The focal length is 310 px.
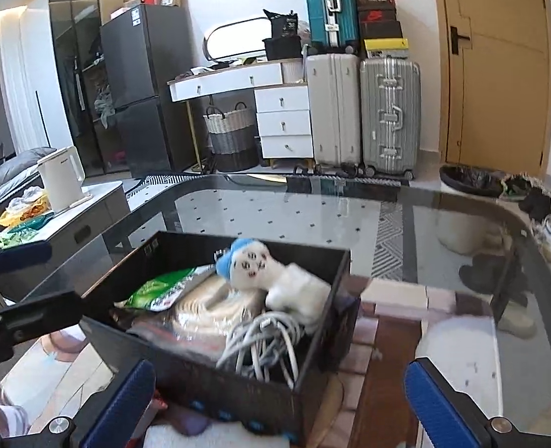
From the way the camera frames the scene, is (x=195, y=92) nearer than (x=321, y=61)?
No

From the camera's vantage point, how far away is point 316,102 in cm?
172.6

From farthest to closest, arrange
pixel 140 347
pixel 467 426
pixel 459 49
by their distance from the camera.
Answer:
pixel 459 49, pixel 140 347, pixel 467 426

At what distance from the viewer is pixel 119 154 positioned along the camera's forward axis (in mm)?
2512

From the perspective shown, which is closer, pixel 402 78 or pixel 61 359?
pixel 61 359

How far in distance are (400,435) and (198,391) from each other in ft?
0.432

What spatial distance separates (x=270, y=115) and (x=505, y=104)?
1.709 meters

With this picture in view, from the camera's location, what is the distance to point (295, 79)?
174.1cm

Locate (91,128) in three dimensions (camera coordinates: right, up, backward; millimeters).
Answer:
(-1742, 987, -2450)

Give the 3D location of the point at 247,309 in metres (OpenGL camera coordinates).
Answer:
(-0.019, -0.058, -0.203)

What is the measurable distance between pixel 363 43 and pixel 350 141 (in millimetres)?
640

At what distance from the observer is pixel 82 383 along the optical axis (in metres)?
0.203

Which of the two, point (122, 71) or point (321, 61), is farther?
point (122, 71)

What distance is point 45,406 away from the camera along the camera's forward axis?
176 mm

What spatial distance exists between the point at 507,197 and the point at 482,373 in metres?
1.780

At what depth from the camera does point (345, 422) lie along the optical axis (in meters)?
0.163

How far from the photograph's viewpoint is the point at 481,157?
6.251 feet

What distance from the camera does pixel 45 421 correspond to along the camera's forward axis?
0.162 metres

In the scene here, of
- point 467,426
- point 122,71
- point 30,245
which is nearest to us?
point 467,426

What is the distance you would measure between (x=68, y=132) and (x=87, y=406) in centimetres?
337.0

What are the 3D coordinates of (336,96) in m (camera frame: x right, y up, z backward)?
(0.350, 0.760, -1.661)

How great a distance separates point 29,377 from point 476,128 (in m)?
2.526

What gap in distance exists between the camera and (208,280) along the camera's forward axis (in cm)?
23.7
